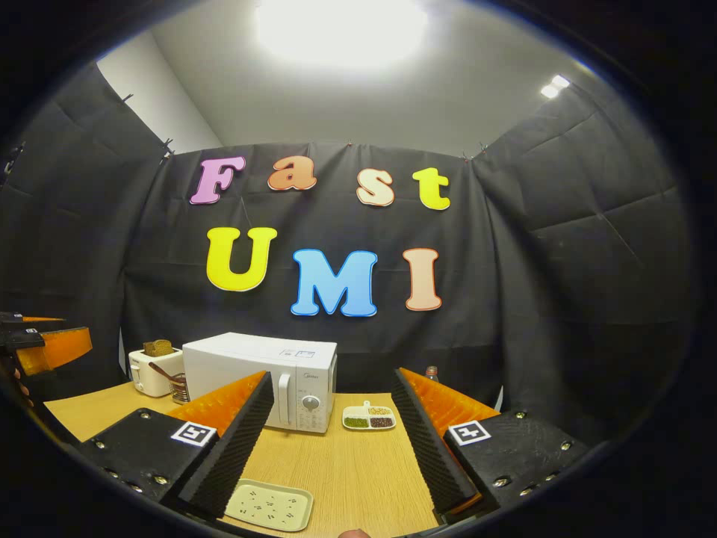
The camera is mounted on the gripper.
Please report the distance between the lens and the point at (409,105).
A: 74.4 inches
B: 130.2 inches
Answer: A
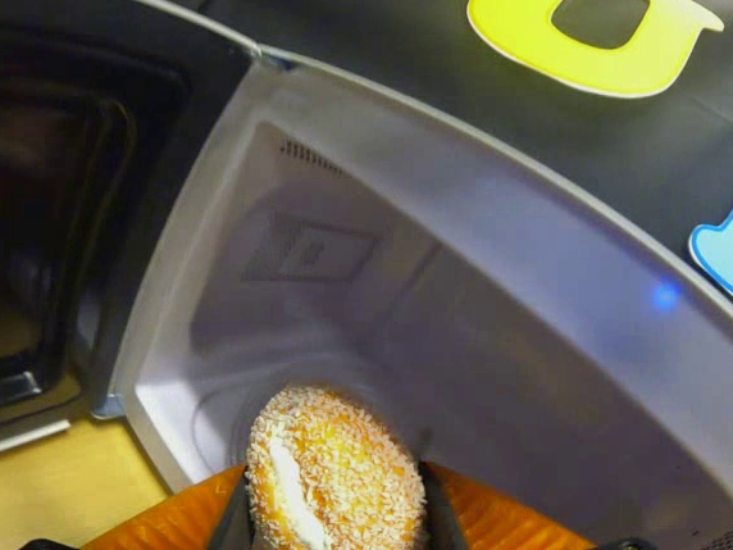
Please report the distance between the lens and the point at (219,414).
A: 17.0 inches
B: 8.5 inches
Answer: B
